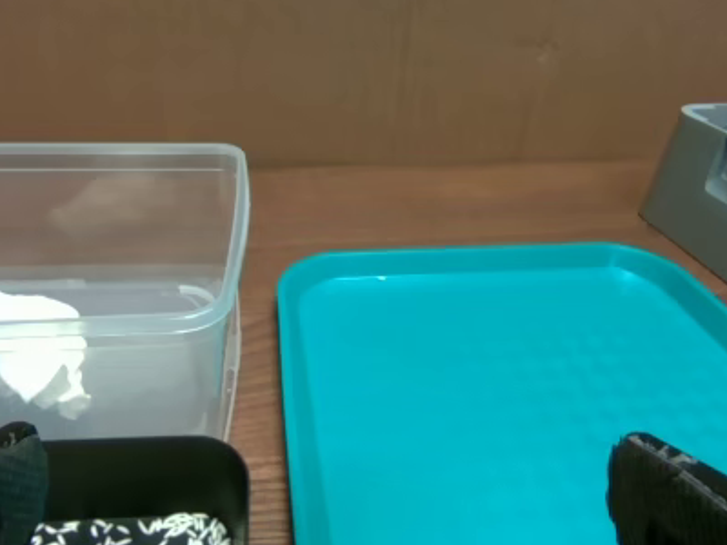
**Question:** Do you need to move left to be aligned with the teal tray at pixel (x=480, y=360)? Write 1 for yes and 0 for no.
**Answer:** 0

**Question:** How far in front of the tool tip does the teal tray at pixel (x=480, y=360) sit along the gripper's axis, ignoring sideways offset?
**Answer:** approx. 22.5 centimeters

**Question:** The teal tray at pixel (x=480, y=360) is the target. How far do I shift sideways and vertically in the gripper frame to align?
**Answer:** 9.2 centimeters right, 15.1 centimeters down

